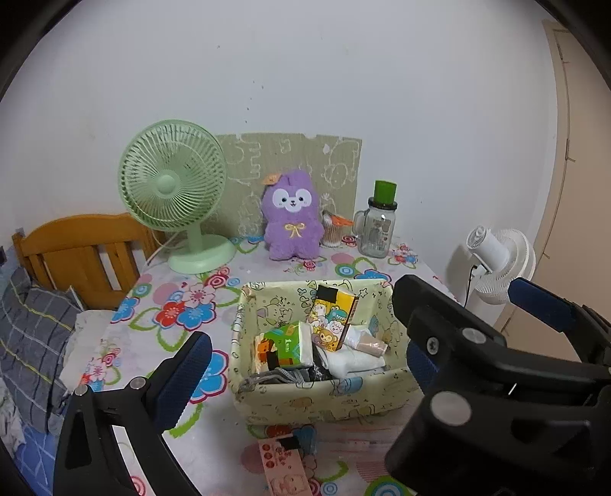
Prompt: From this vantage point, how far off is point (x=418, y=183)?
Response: 63.0 cm

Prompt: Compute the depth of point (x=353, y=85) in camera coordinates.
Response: 46.3 cm

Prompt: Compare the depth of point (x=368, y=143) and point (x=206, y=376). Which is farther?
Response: point (x=368, y=143)

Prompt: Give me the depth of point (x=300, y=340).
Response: 24.9 cm

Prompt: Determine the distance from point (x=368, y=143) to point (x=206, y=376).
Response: 63.2 cm

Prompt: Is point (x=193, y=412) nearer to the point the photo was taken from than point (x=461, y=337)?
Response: no

